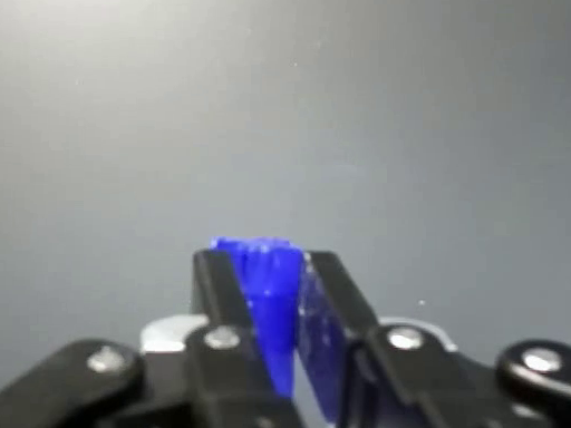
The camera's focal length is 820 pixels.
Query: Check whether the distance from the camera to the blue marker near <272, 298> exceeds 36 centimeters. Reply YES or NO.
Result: NO
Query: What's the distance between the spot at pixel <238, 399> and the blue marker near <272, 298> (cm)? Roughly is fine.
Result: about 7 centimeters
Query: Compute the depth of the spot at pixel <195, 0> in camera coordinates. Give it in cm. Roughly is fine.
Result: about 39 centimeters
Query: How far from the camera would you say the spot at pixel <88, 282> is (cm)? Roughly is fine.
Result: about 35 centimeters
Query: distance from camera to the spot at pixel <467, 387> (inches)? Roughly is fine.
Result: about 5 inches
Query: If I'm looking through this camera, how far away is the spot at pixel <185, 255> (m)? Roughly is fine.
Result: about 0.36 meters
